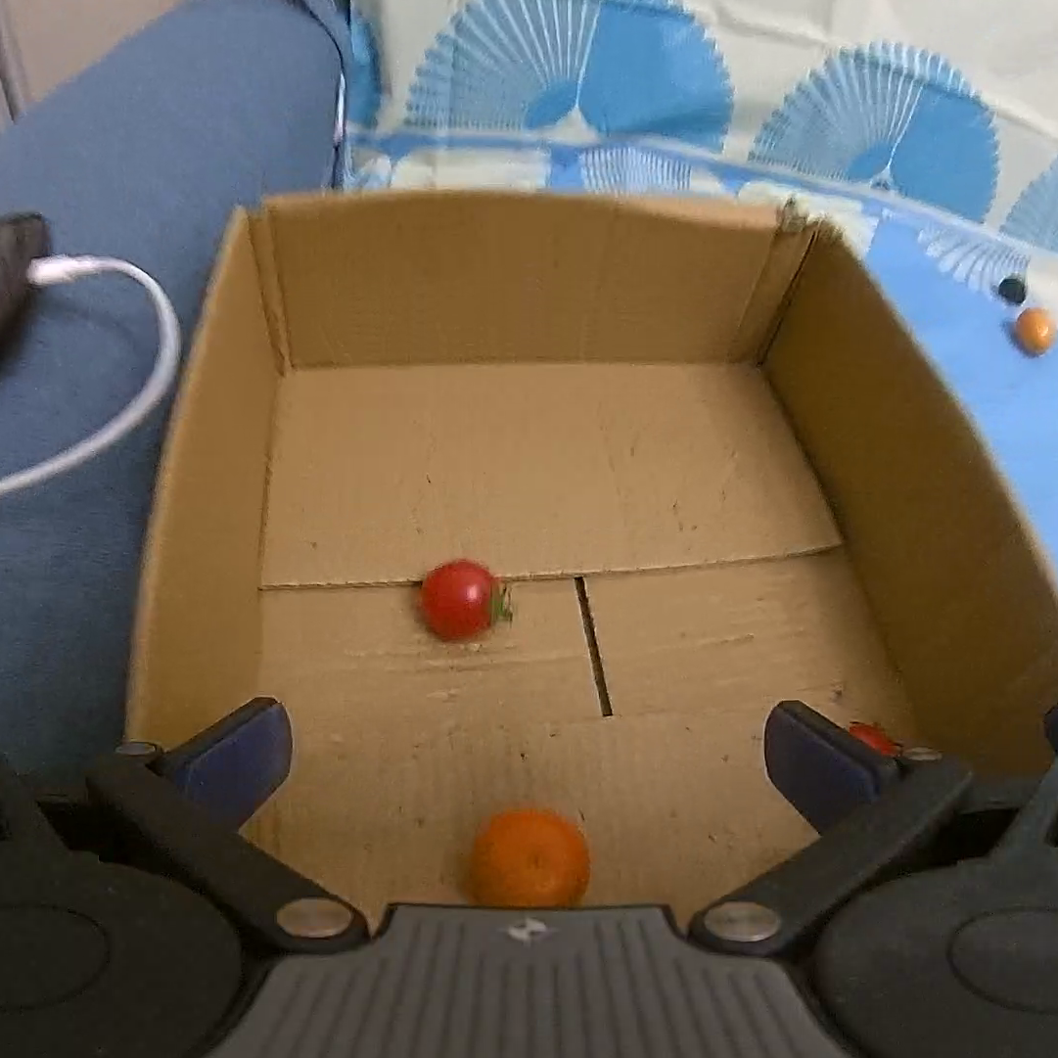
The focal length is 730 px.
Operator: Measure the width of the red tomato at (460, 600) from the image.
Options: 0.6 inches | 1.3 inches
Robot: 1.3 inches
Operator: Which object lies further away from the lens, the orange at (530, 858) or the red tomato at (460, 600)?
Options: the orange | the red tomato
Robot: the red tomato
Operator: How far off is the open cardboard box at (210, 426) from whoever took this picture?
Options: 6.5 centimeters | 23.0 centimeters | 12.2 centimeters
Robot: 23.0 centimeters
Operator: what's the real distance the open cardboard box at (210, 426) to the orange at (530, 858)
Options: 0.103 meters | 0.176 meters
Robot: 0.176 meters
